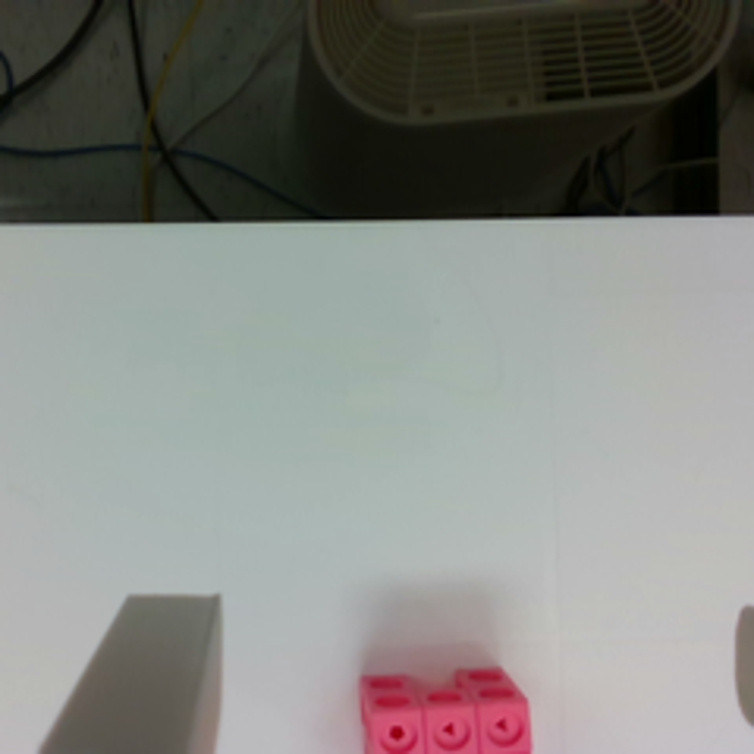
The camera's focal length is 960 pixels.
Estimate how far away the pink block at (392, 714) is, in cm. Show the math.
Actual size ≈ 2.1 cm
Opposite edges: (362, 717), (418, 712)
Apparent size = √((418 - 362)² + (717 - 712)²) = 56 px
Distance from the camera = focal length × actual size / apparent size = 960 × 2.1 / 56 = 36.0 cm
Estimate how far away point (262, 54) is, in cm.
137.2
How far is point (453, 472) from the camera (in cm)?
39.6
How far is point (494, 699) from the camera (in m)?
0.365
